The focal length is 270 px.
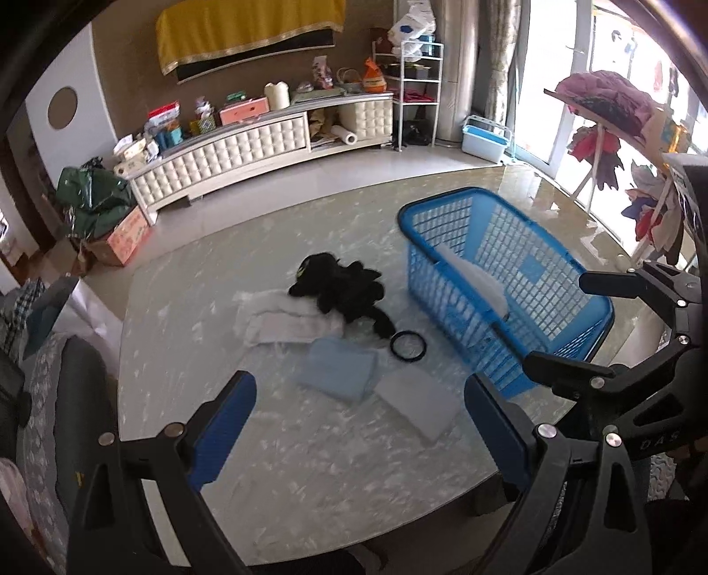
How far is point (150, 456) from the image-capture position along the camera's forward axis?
0.048 m

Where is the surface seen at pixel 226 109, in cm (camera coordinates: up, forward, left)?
(99.0, 106.7, 69.8)

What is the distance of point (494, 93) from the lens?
4.606ft

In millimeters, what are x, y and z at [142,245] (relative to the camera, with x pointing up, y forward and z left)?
(293, 1193, 1251)

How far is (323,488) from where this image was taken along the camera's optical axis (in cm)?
24.2

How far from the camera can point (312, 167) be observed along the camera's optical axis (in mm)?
1540

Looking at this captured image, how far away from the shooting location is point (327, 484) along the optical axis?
246 millimetres

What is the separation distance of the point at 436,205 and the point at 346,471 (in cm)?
34.3

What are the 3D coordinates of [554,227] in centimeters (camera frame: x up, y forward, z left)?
(16.4, 50.7, -46.7)

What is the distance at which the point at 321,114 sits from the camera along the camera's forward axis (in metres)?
1.525

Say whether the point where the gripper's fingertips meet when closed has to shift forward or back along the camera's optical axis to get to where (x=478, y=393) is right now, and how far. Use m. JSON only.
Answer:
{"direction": "back", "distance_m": 0.034}

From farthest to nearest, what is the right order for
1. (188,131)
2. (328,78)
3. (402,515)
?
(328,78)
(188,131)
(402,515)

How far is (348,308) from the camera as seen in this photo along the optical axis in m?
0.348

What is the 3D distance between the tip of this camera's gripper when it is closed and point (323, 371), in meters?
0.207

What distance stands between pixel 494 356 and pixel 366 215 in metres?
0.369

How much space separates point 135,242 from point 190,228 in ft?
1.263

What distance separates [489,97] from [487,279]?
203.8 centimetres

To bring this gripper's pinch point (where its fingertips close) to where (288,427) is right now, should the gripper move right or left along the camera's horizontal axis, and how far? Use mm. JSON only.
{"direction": "left", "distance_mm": 81}

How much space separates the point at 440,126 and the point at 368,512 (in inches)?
85.25

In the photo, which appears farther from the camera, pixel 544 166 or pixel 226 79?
pixel 544 166

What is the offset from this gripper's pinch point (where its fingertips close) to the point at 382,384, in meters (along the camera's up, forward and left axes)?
(-0.067, 0.171, -0.029)

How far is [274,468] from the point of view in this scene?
0.255 m

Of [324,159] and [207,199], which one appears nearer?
[207,199]

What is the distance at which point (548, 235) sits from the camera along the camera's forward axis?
28.6 centimetres

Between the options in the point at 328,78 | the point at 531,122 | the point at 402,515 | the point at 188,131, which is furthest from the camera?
the point at 531,122

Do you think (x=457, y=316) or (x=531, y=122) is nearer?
(x=457, y=316)

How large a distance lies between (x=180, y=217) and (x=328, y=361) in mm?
1525
